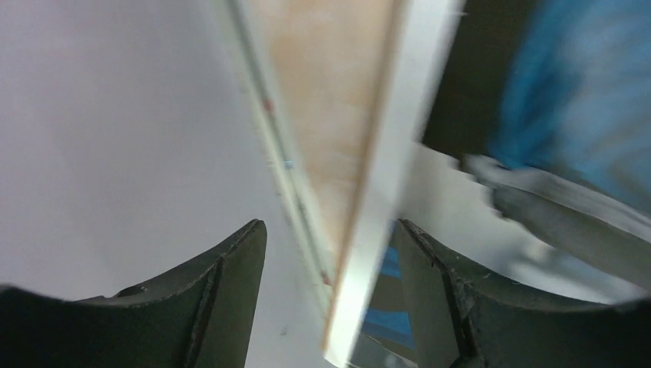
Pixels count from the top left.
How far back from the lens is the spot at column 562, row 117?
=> 4.3 inches.
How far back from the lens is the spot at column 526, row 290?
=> 3.0 inches.
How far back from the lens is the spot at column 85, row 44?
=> 5.5 inches.
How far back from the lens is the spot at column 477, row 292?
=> 2.8 inches.
